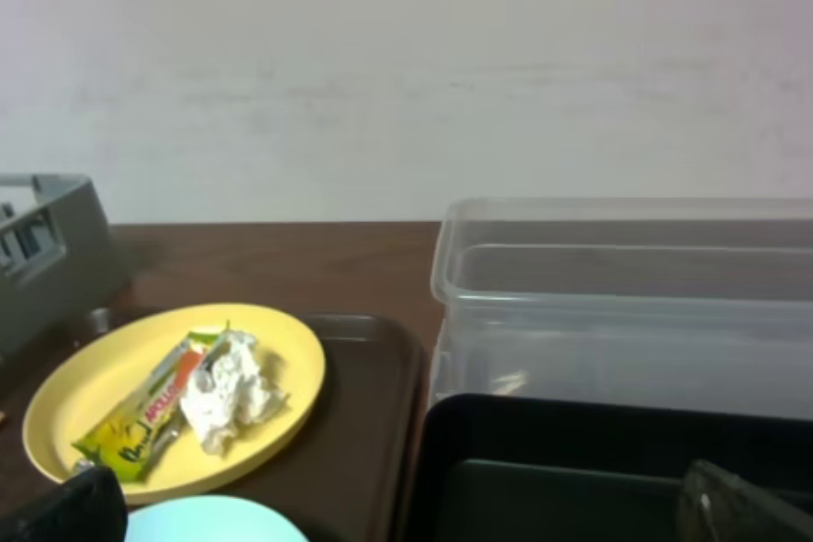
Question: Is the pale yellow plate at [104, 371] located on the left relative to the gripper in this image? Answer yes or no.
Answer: yes

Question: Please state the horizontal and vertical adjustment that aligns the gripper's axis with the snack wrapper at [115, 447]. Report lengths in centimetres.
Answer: left: 15.9 centimetres and down: 13.5 centimetres

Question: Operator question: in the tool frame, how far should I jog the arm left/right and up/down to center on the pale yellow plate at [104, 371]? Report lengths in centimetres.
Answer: left: 20.4 centimetres and down: 13.4 centimetres

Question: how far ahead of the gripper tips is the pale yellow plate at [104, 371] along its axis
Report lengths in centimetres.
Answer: 27.0 centimetres

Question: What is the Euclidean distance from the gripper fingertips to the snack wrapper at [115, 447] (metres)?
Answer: 0.279 metres

